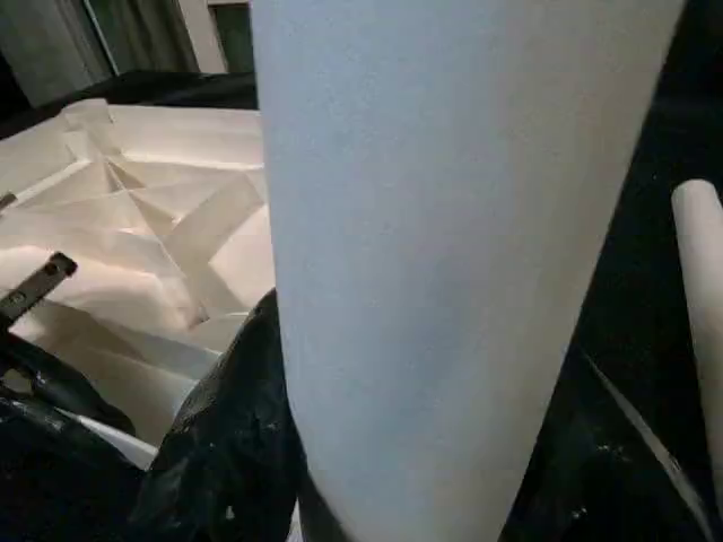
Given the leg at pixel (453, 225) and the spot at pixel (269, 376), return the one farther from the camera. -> the spot at pixel (269, 376)
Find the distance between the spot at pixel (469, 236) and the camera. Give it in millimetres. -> 49 millimetres
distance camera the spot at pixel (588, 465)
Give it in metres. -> 0.064 metres
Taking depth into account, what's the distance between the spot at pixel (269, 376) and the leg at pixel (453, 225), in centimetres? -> 4.0 centimetres
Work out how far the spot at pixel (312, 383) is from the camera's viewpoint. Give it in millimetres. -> 66 millimetres
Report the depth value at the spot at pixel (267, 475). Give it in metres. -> 0.066 metres
